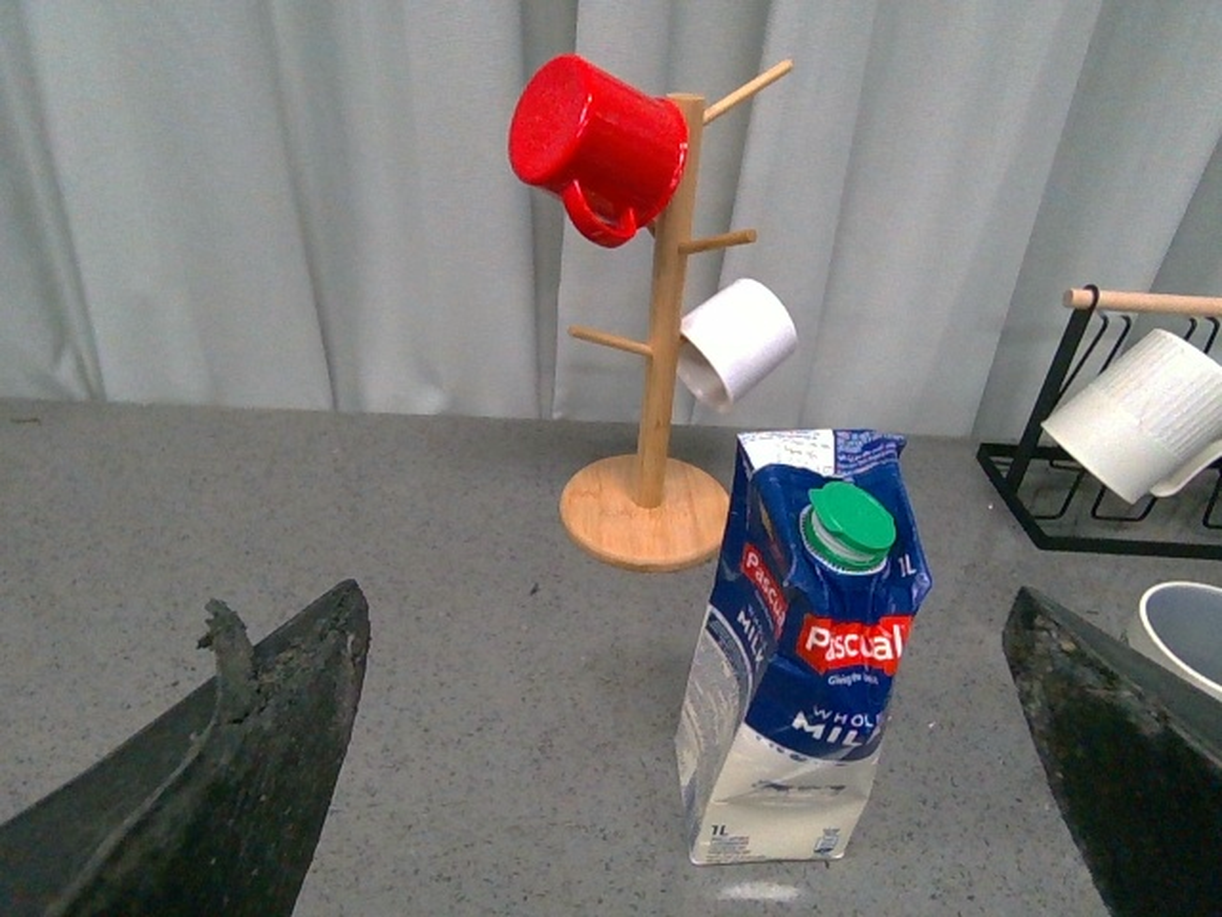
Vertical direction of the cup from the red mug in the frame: down
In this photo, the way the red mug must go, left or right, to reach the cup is right.
